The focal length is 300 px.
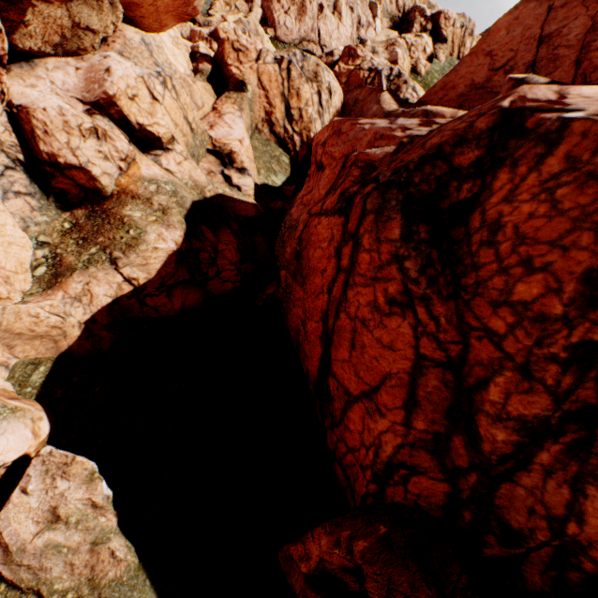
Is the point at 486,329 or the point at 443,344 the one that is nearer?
the point at 486,329

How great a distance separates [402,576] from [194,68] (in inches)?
1369

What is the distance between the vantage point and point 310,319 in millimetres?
12328

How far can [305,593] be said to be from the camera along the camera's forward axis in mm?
7834

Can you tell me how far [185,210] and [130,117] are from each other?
4.68m

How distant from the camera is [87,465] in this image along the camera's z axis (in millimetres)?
7996

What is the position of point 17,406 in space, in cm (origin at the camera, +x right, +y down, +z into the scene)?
(-802, 306, 855)

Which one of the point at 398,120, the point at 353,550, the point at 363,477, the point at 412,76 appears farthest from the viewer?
the point at 412,76

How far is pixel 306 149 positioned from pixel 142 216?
60.4 feet

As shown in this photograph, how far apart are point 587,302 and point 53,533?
12.6 m

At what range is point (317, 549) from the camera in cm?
756

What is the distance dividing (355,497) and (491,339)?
20.8 feet

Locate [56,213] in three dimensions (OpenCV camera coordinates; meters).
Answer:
(-11.14, -3.95, 13.81)

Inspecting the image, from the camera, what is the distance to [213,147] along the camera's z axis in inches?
802

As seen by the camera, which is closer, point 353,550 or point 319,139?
point 353,550

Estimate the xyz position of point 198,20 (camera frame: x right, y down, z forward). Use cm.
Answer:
(-1036, -2873, 3089)

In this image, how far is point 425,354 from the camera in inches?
299

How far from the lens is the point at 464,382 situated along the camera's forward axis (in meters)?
6.95

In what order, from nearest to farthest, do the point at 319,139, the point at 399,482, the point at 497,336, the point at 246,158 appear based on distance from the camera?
the point at 497,336 → the point at 399,482 → the point at 319,139 → the point at 246,158

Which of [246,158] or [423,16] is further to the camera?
[423,16]

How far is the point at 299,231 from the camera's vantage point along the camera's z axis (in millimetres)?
13195

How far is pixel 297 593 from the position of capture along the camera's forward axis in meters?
7.94

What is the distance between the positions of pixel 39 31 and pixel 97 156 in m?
5.41
